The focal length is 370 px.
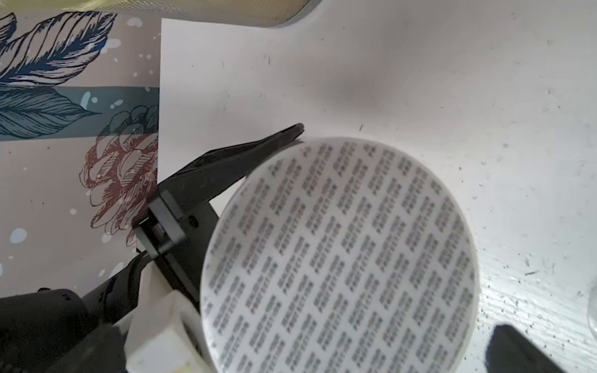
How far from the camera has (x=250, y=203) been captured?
0.11 m

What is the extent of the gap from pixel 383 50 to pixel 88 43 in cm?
53.4

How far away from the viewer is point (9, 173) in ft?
1.98

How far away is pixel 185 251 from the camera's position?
0.679 feet

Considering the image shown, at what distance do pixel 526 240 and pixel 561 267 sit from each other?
2.8cm

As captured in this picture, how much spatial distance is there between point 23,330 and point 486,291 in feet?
1.07

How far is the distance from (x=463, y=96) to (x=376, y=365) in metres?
0.26

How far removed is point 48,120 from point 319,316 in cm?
67.3

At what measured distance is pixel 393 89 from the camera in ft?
1.16

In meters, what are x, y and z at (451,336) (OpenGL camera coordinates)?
(0.046, -0.041, -0.117)

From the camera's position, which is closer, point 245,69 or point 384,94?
point 384,94

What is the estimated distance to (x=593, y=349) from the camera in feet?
0.94

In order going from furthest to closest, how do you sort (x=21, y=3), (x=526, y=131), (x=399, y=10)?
(x=399, y=10) → (x=526, y=131) → (x=21, y=3)

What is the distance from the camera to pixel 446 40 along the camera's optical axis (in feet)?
1.02

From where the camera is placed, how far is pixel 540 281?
11.83 inches

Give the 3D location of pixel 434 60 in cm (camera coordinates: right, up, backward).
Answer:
(12.4, 10.8, -32.2)

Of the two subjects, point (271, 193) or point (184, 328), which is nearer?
point (271, 193)

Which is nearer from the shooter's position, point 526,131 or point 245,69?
point 526,131

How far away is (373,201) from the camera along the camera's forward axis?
0.11 meters

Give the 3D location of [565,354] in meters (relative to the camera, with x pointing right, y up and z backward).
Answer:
(0.205, -0.117, -0.299)

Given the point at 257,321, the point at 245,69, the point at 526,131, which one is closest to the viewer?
the point at 257,321

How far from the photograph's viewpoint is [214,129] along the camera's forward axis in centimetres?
56.2

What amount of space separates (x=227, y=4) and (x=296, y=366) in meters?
0.31
